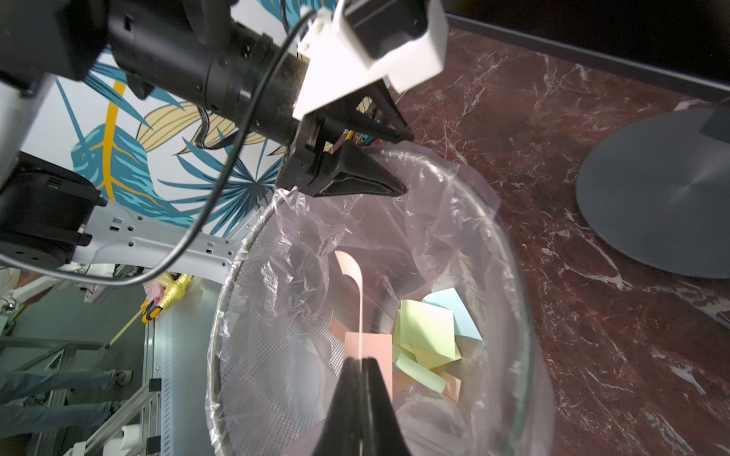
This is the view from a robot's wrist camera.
### From where the camera stands, is point (168, 322) or point (268, 390) closer? Reply in plain English.
When point (168, 322) and point (268, 390) are compared by distance to the camera, the closer is point (268, 390).

### From where the camera stands, is point (634, 243) or point (251, 104) closer? Reply in plain English.
When point (634, 243) and point (251, 104) are compared by distance to the camera, the closer is point (251, 104).

### From where the camera stands, is point (175, 185) or point (368, 410) closer? Reply in plain English.
When point (175, 185) and point (368, 410) are compared by distance to the camera, the closer is point (368, 410).

### What's the camera's distance to point (504, 302)? A rough figure will do. Reply in plain English.
The depth of point (504, 302) is 13 centimeters.

